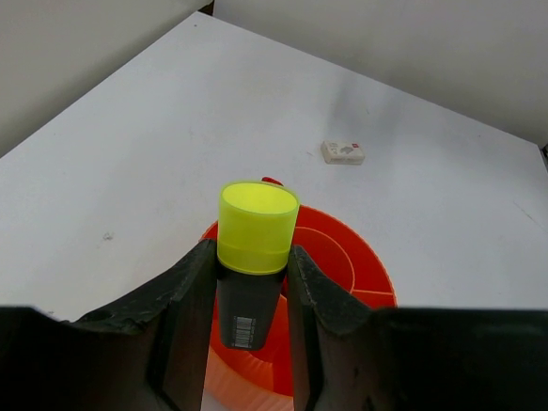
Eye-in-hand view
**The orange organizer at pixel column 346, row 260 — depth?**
~9.7 in

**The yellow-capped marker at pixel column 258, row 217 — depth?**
~4.5 in

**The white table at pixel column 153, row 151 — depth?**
~16.9 in

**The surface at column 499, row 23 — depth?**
~25.1 in

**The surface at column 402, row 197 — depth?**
~19.5 in

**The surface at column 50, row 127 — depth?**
~16.2 in

